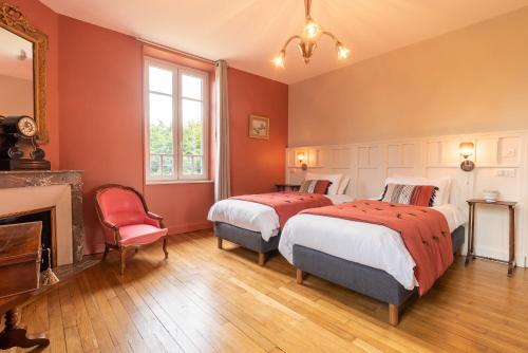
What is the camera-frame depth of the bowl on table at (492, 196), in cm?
292.8
